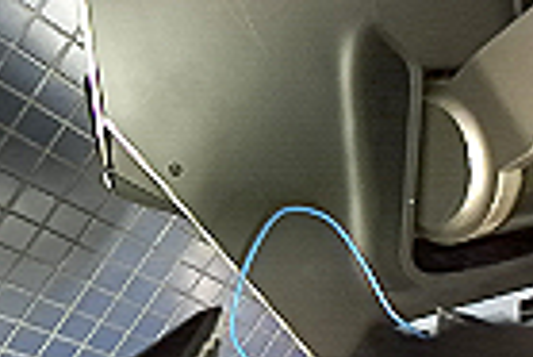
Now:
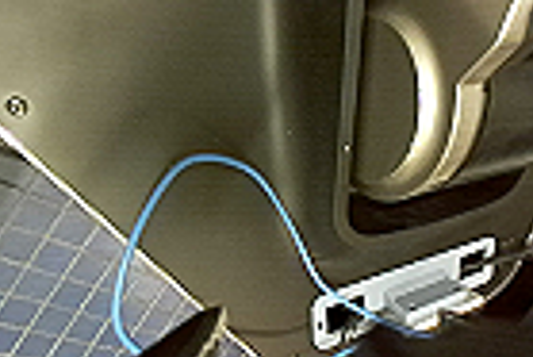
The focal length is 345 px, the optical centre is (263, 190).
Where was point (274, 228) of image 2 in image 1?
[348, 264]
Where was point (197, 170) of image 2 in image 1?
[290, 218]
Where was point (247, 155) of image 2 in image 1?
[328, 207]
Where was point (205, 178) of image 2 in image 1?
[296, 223]
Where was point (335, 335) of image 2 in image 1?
out of view
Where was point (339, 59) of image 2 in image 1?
[404, 133]
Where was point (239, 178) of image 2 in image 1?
[321, 225]
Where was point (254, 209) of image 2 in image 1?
[333, 248]
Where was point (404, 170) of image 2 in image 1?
[459, 219]
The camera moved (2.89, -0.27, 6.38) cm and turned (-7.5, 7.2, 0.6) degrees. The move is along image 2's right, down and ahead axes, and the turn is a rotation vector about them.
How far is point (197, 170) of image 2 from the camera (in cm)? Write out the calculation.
In image 1: (290, 218)
Lens distortion: small
Without the rotation = (290, 218) rotated by (7.5, -7.2, -0.6) degrees = (247, 173)
Parallax in x = 247 − 197 = 50 px
Pixels from centre = 247 − 263 = -16 px
Depth = (focal length × move right − pixels from centre × move ahead) / parallax = (345 × 2.89 − (-16) × 6.38) / 50 = (997.05 − (-102.08)) / 50 = 1099.13 / 50 = 22.0 cm
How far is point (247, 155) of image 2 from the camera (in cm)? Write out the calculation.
In image 1: (328, 207)
Lens distortion: small
Without the rotation = (328, 207) rotated by (7.5, -7.2, -0.6) degrees = (284, 161)
Parallax in x = 284 − 247 = 37 px
Pixels from centre = 284 − 263 = 21 px
Depth = (focal length × move right − pixels from centre × move ahead) / parallax = (345 × 2.89 − 21 × 6.38) / 37 = (997.05 − 133.98) / 37 = 863.07 / 37 = 23.3 cm
